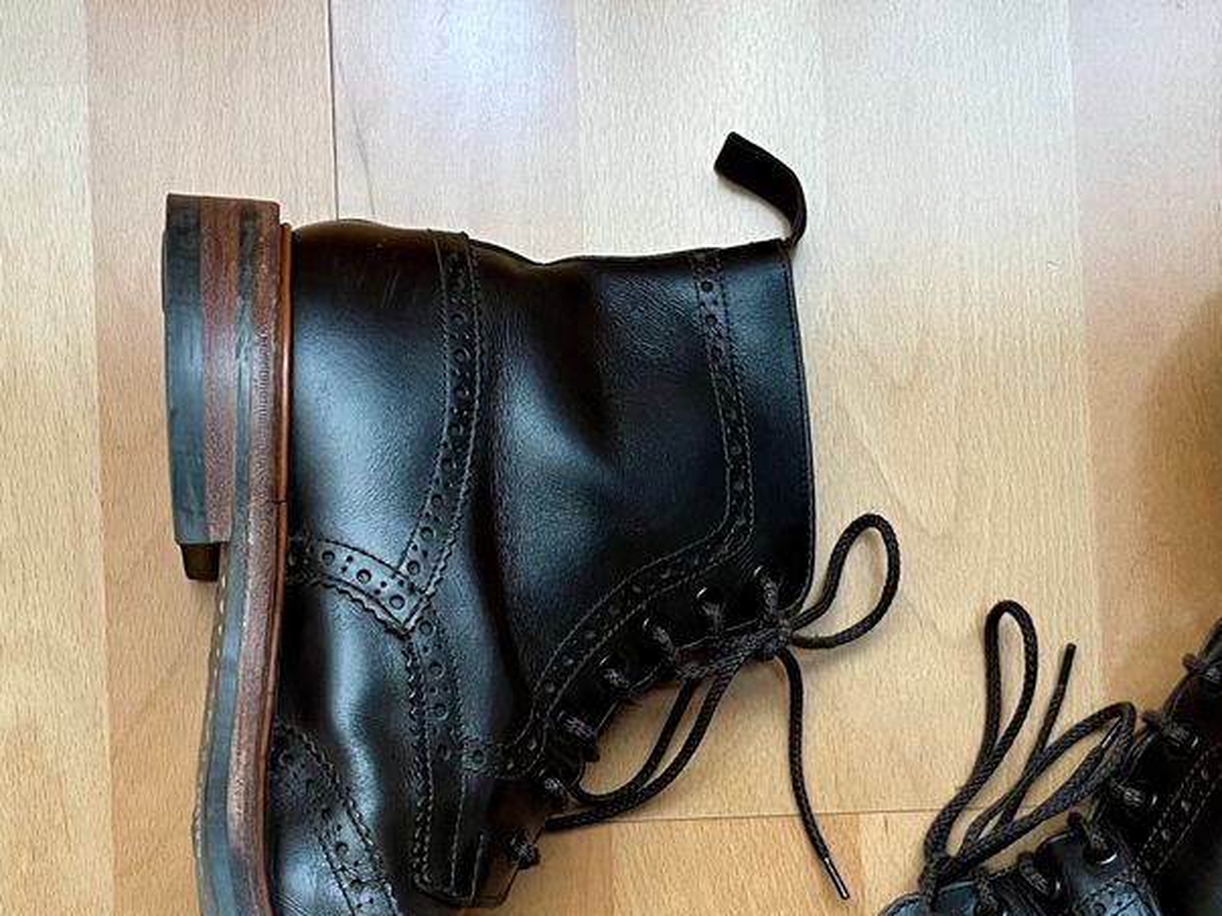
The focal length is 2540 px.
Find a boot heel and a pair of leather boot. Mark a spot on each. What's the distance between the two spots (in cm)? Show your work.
Boot heel: at (213, 357), depth ~ 62.1 cm
Pair of leather boot: at (1064, 914), depth ~ 67.2 cm
Difference in the image plane ~ 26.0 cm
Depth difference = 67.2 - 62.1 = 5.1 cm
Total distance = sqrt(difference in the image plane**2 + depth difference**2) = sqrt(26.0**2 + 5.1**2) = 26.5 cm
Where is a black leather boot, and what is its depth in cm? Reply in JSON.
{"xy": [448, 633], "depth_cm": 64.1}
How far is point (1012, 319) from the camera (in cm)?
69.7
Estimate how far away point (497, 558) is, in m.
0.648
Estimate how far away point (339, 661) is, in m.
0.632
